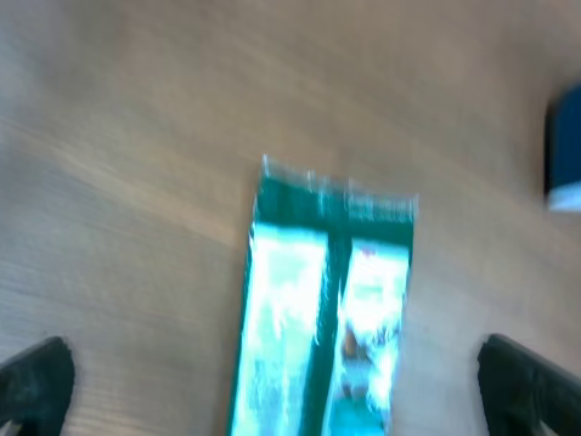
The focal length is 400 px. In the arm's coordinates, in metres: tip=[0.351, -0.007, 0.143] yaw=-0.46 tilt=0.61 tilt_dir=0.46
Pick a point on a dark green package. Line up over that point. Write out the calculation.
Dark green package: pixel (330, 249)
Going straight down, the gripper lands at: (175, 278)
Gap right in the picture: about 0.101 m
Gap up in the picture: about 0.017 m
Picture right, in the arm's axes = (cos(yaw), sin(yaw)) = (cos(-0.46), sin(-0.46)) = (0.896, -0.444)
Picture up, in the arm's axes = (-sin(yaw), cos(yaw)) = (0.444, 0.896)
Move = gap right * picture right + gap up * picture up = 0.101 * (0.896, -0.444) + 0.017 * (0.444, 0.896) = (0.098, -0.030) m
Goal = tip + move = (0.351, -0.007) + (0.098, -0.030) = (0.449, -0.037) m
Length of the move = sqrt(0.098^2 + (-0.030)^2) = 0.102 m
Lined up already (within 0.02 m)? 0.102 >= 0.02, so no
